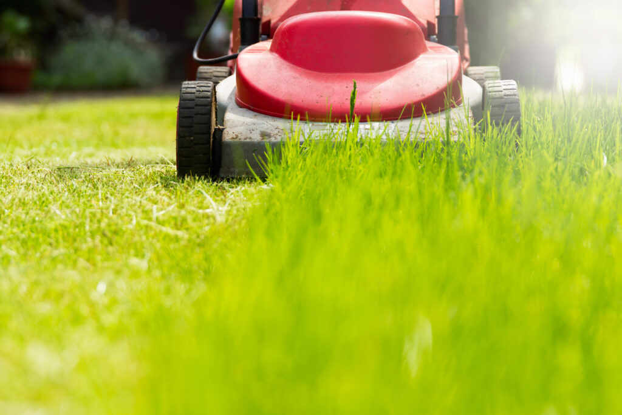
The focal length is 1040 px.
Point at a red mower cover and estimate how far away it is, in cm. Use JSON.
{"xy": [345, 59], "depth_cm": 150.4}
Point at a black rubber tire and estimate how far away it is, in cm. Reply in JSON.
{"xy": [195, 129], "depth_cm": 145.3}
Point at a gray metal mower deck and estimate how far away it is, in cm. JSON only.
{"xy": [274, 129], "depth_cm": 145.4}
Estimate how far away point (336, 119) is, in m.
1.461
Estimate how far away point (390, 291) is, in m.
0.971
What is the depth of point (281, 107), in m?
1.477
